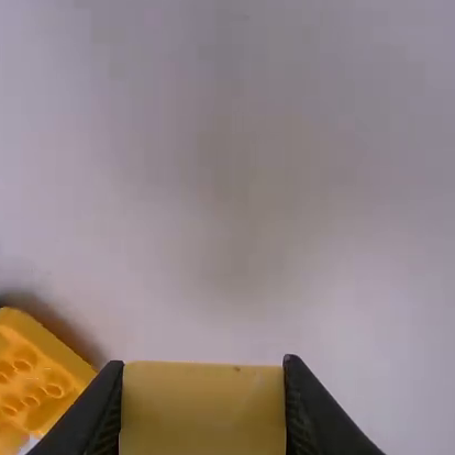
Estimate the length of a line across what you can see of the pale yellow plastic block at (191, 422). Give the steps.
True size ~ 3.0 cm
Endpoints: (122, 422), (284, 422)
Size in the image = 284 - 122 = 162 px
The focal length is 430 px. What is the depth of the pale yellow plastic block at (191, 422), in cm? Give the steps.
Depth = focal length * true size / size in the image = 430 * 3.0 / 162 = 8.0 cm
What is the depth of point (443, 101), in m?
0.108
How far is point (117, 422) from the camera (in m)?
0.079
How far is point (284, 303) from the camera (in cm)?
15.3
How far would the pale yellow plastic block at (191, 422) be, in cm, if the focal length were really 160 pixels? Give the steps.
Depth = focal length * true size / size in the image = 160 * 3.0 / 162 = 3.0 cm
